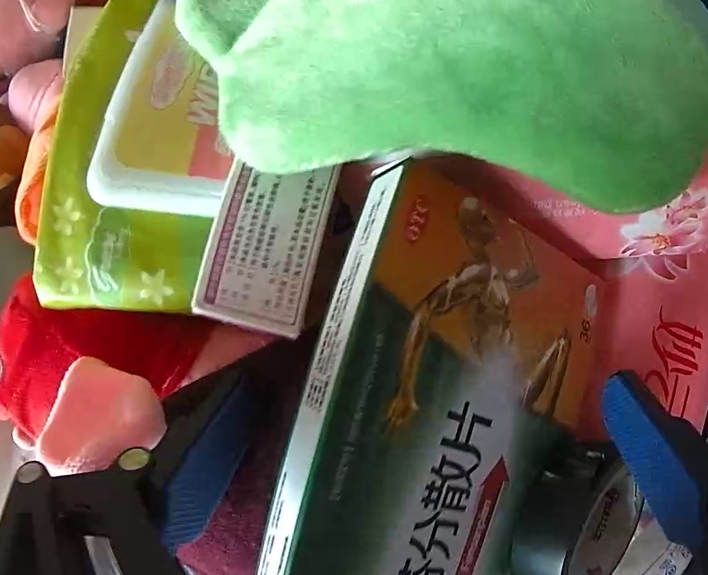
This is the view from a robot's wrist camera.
| the spot at (447, 523) z distance from camera | 9.0 cm. |
| the green plush toy at (467, 60) depth estimate | 7.6 cm. |
| camera depth of the spot at (579, 503) | 8.9 cm. |
| depth of the medicine box at (432, 406) | 9.1 cm. |
